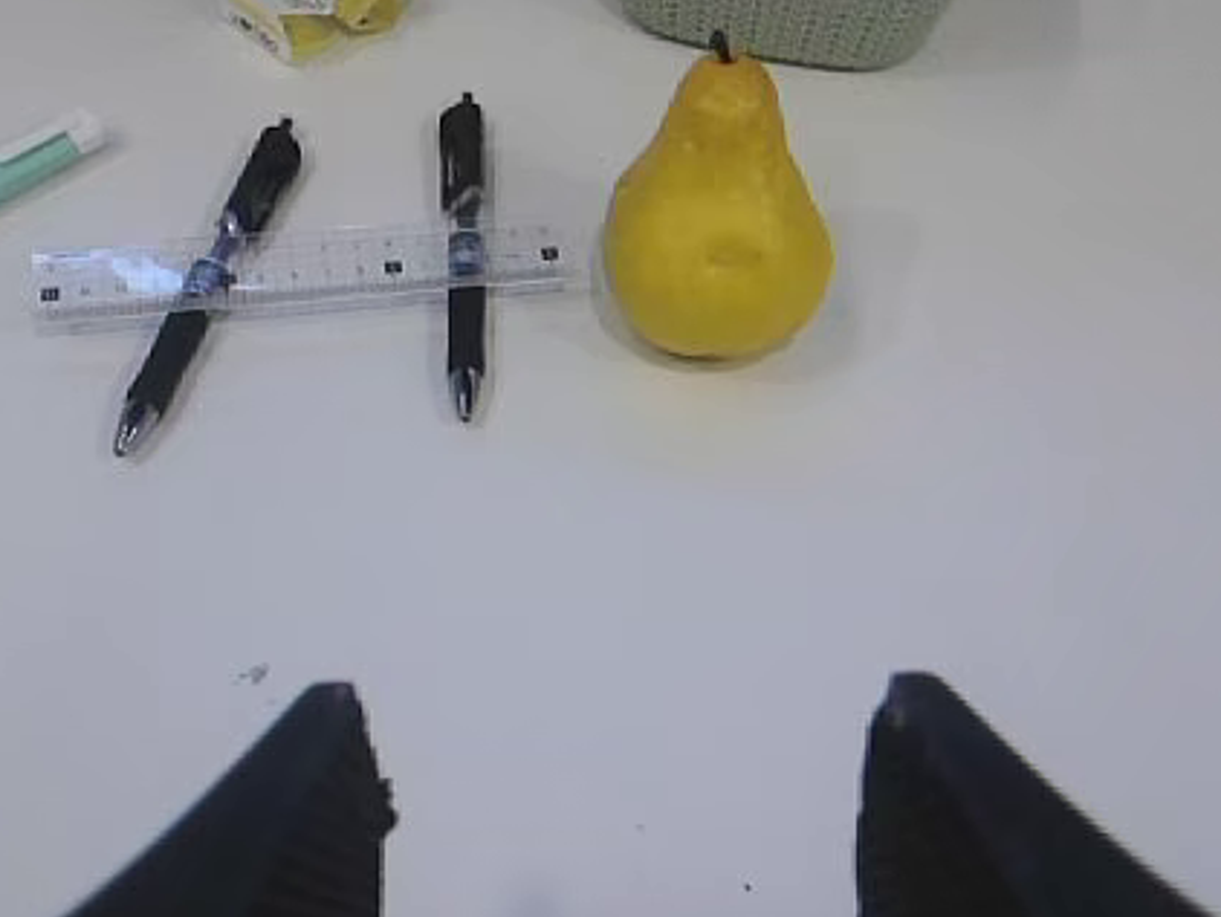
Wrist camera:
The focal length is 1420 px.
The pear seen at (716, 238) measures 6.7 centimeters across.
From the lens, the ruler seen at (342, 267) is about 44.1 centimeters away.
